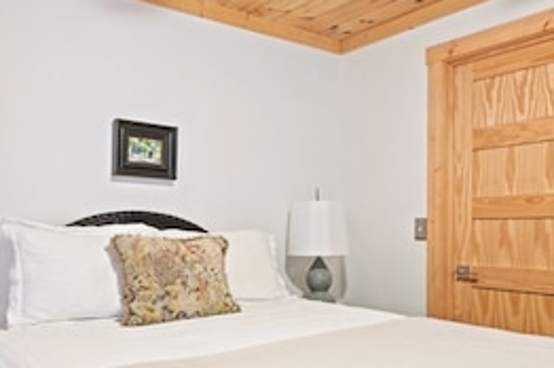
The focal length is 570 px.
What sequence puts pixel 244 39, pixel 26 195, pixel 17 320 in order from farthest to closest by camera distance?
1. pixel 244 39
2. pixel 26 195
3. pixel 17 320

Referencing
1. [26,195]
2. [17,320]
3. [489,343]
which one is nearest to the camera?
[489,343]

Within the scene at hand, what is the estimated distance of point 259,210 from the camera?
10.9 ft

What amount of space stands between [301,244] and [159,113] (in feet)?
3.38

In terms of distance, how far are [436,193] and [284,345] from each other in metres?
1.74

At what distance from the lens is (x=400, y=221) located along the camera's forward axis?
336 centimetres

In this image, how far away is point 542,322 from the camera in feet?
8.66

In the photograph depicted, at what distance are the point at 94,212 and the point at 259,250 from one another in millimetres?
804

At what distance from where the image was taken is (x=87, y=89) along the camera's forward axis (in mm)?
2764

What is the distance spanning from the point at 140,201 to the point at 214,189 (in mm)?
446

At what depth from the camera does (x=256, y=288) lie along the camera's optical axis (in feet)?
8.76

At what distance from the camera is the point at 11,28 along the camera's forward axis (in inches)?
102

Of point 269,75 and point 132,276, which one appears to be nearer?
point 132,276

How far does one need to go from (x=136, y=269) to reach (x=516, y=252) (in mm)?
1824

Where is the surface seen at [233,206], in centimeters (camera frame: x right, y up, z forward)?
(-24, -14, 323)

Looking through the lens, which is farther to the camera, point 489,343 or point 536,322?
point 536,322

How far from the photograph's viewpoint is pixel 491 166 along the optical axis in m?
2.96

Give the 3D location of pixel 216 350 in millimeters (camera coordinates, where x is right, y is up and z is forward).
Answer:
(-179, -504, 1679)

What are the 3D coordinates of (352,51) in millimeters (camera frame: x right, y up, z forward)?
(487, 825, 3789)

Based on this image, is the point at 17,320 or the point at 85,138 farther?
the point at 85,138

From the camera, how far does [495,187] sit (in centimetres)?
293

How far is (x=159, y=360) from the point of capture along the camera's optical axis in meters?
1.53

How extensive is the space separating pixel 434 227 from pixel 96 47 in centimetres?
196
